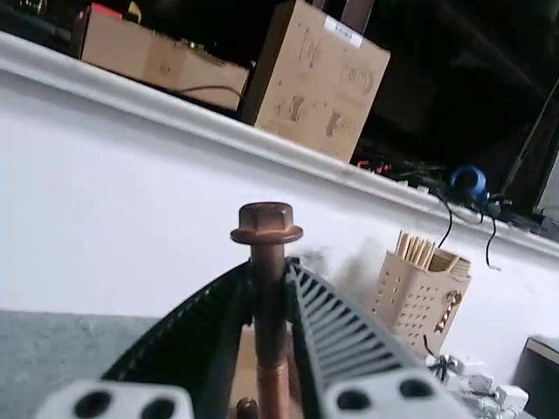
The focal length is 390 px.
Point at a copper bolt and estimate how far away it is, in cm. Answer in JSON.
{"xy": [266, 227], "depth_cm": 12.3}
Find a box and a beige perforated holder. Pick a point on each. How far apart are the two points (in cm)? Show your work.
Box: pixel (313, 87), depth ≈ 70.5 cm
Beige perforated holder: pixel (416, 301), depth ≈ 72.8 cm
Difference in the image plane ≈ 43.2 cm
Depth difference = 72.8 - 70.5 = 2.3 cm
Total distance = sqrt(difference in the image plane^2 + depth difference^2) = sqrt(43.2^2 + 2.3^2) = 43.3 cm
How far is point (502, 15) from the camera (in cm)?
121.4
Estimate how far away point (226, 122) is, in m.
0.583
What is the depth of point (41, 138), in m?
0.502
